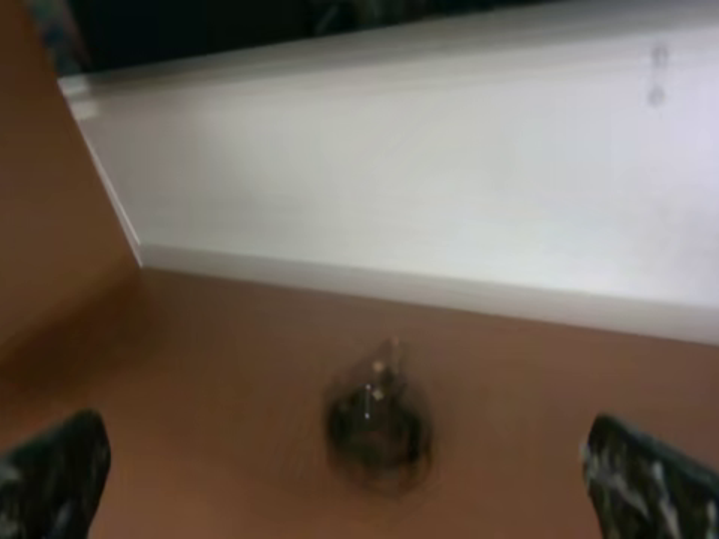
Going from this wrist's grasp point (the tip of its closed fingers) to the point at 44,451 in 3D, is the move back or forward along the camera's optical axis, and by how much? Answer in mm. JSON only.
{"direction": "back", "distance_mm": 20}

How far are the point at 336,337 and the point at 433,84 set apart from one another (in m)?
0.405

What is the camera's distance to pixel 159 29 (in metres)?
0.860

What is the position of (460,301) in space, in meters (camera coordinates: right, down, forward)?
(0.166, 0.053, 0.808)

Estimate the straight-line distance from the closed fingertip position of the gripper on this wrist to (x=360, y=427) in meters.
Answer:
0.550

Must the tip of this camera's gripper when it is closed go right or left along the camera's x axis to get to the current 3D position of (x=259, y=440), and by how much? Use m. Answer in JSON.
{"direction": "left", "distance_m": 0.127}

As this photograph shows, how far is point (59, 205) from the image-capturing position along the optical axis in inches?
38.94

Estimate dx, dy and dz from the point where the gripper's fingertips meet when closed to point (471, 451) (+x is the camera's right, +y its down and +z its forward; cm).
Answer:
(13.1, 17.5, 46.8)

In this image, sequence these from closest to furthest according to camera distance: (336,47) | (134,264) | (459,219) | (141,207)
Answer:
(336,47) < (459,219) < (141,207) < (134,264)

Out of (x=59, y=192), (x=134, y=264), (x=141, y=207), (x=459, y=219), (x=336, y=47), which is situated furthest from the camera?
(x=134, y=264)

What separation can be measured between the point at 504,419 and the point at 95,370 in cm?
67.1

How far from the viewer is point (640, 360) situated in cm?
63.5

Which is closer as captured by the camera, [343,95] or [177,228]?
[343,95]

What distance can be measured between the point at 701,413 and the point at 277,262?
717 millimetres

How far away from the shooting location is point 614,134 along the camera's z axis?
0.591 m

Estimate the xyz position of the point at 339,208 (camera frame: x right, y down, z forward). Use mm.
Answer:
(-35, -104, 838)

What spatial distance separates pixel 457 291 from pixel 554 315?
15.7 centimetres

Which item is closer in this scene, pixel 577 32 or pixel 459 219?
pixel 577 32

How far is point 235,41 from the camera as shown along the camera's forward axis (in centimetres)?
81.1

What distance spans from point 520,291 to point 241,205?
1.745ft

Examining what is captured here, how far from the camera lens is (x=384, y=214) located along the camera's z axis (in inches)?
31.57

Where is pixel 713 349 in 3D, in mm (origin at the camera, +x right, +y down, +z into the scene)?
(453, 103, 629)

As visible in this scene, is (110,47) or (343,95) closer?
(343,95)

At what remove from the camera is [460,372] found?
672 millimetres

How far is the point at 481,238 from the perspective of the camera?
74.7 centimetres

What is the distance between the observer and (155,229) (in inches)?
43.46

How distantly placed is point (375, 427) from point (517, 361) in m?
0.217
